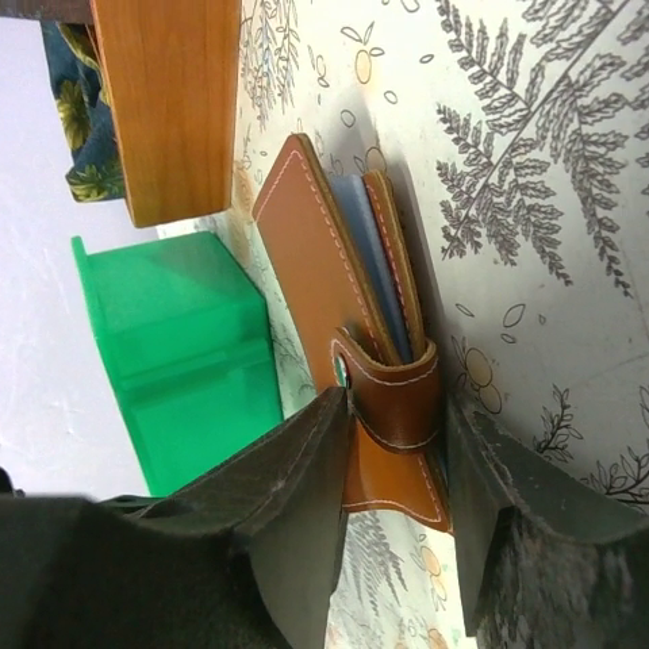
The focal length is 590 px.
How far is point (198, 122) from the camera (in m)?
0.247
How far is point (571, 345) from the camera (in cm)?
10.8
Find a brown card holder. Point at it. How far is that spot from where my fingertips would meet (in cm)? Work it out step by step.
Where the fingertips would meet: pixel (395, 403), depth: about 14.9 cm
Brown card holder: pixel (348, 341), depth: about 14.9 cm
Ahead = object depth - fingertip depth = 14.9 - 14.9 = 0.0 cm
Right of the fingertips: about -1.2 cm
Down from the fingertips: about -1.6 cm
Distance = sqrt(ahead^2 + right^2 + down^2) = sqrt(0.0^2 + (-1.2)^2 + (-1.6)^2) = 2.0 cm
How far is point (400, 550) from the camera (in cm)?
22.6
